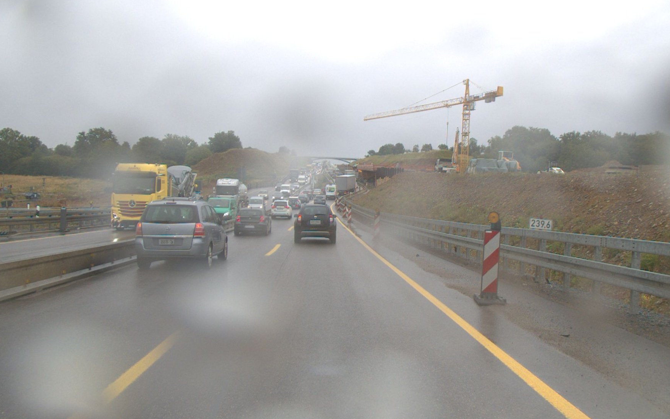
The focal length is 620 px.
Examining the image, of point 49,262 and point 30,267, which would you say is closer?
point 30,267

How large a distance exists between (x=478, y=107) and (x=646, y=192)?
56.2 feet

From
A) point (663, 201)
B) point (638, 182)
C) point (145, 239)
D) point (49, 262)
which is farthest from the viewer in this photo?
point (638, 182)

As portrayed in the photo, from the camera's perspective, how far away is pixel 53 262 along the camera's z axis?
1138 centimetres

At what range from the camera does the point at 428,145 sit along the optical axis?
10726mm

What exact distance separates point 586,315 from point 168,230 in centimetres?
885

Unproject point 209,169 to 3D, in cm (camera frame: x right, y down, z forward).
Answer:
(-287, -87, 1406)

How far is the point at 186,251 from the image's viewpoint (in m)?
14.0

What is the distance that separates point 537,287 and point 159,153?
338 inches

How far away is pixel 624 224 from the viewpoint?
22.9 m

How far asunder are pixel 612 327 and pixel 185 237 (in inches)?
358

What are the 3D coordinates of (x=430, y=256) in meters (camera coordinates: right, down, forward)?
(1.65, 0.78, 10.66)

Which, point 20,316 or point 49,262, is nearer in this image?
point 20,316

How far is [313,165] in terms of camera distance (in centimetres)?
2532

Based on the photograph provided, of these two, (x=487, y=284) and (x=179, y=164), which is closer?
(x=487, y=284)

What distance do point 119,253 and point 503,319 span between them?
838 centimetres

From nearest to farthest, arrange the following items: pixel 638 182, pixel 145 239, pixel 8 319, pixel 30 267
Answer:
pixel 8 319, pixel 30 267, pixel 145 239, pixel 638 182

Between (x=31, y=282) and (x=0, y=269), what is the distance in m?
1.03

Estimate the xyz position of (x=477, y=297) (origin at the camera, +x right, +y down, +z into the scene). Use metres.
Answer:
(2.45, 1.44, 10.55)

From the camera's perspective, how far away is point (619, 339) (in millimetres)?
7569

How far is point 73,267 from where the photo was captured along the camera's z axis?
42.0ft

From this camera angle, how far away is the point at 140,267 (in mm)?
14240

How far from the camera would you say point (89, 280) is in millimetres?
12147
